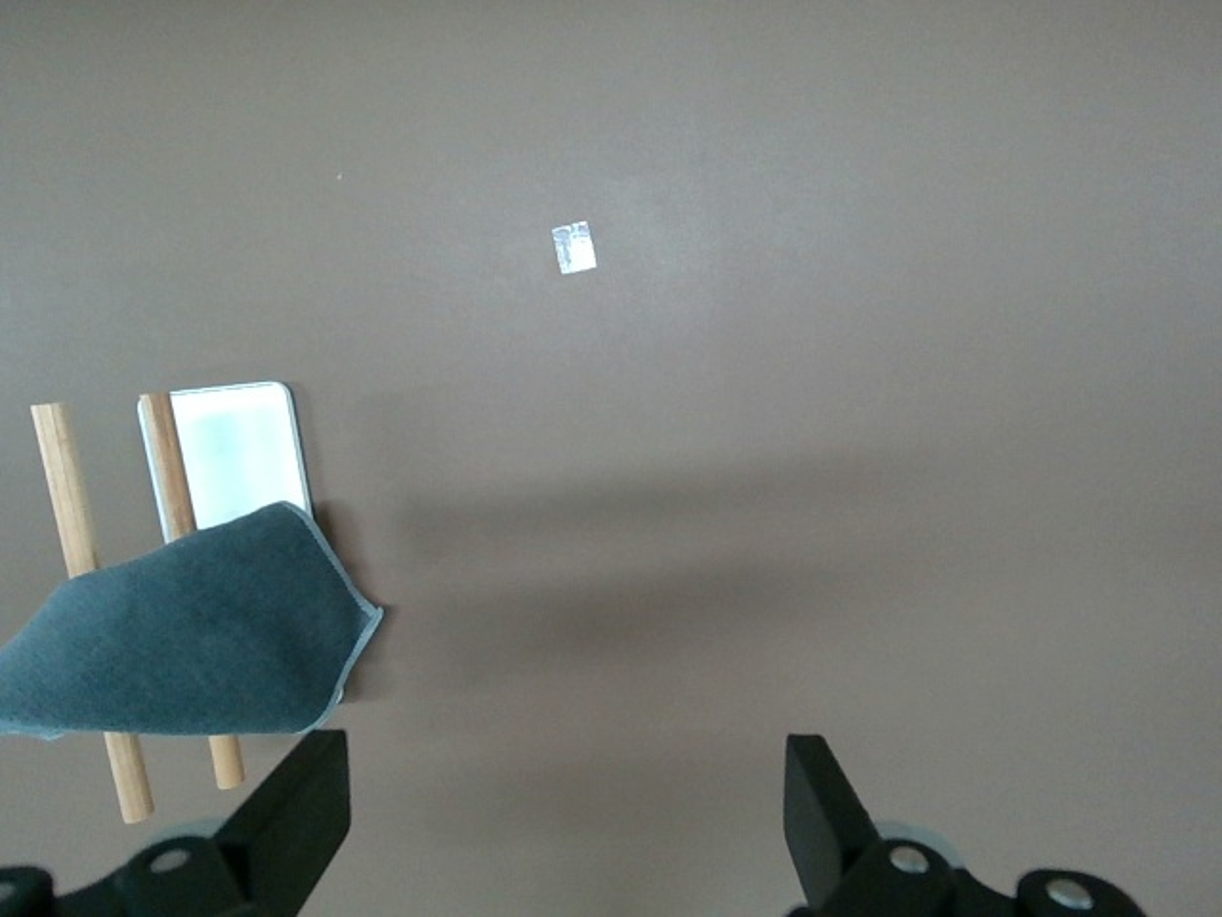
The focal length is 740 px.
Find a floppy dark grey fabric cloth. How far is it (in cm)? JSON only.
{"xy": [235, 629], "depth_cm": 42.8}
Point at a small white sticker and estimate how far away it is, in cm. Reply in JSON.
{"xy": [575, 247], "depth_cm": 48.4}
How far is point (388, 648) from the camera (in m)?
0.536
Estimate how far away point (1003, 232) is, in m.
0.476
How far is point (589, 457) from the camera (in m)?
0.508
